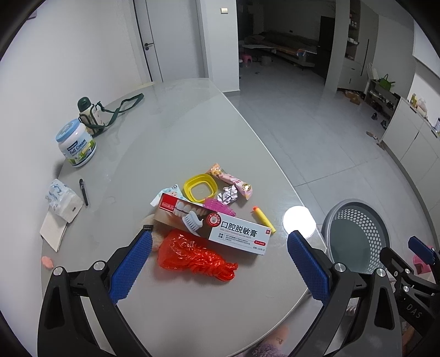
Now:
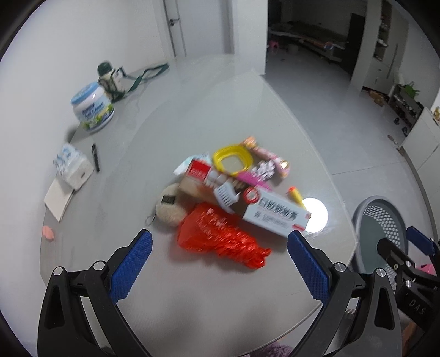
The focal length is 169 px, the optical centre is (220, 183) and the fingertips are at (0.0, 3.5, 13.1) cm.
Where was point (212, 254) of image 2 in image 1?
[187, 271]
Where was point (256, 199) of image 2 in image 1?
[218, 222]
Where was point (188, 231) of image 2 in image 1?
[164, 254]
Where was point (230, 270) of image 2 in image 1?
[206, 283]
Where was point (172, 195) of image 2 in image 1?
[150, 224]
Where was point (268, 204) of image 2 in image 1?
[229, 226]
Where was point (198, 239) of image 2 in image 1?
[172, 259]
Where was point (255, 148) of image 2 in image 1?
[220, 174]
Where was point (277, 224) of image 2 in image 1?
[240, 242]
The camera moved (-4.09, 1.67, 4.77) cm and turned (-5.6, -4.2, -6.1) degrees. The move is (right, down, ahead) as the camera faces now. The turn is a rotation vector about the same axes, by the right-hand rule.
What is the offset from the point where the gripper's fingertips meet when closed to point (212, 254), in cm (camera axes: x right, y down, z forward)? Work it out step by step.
Match in image 1: (187, 271)
Lens distortion: too large to triangulate
Depth ≈ 26.5 cm
Right of the camera ≈ -1.4 cm
Down from the camera ≈ 11.9 cm
Offset = (right, down, depth) − fingertips = (-1.4, 11.9, 26.5) − (0.0, 3.5, 13.1) = (-1.4, 8.4, 13.4) cm
Would closing now pinch that exact spot? no
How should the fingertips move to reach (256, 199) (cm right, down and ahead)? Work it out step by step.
Match in image 1: (218, 222)
Lens distortion: small
Without the rotation = (218, 222) rotated by (5.6, 4.2, 6.1) degrees = (227, 205)
Shift in x = 227 − 256 = -29 px
Pixels from centre = 227 − 220 = 7 px
Depth = (focal length × move right − pixels from centre × move ahead) ÷ shift = (169 × (-4.09) − 7 × 4.77) ÷ (-29) = (-691.21 − 33.39) ÷ (-29) = -724.6 ÷ (-29) = 25.0 cm
Right of the camera = (x − centre x) × depth ÷ focal length = (256 − 220) × 25.0 ÷ 169 = 5.3 cm
Down from the camera = (y − centre y) × depth ÷ focal length = (199 − 183) × 25.0 ÷ 169 = 2.4 cm
Offset = (right, down, depth) − fingertips = (5.3, 2.4, 25.0) − (0.0, 3.5, 13.1) = (5.3, -1.1, 11.9) cm
Would closing now pinch that exact spot? no
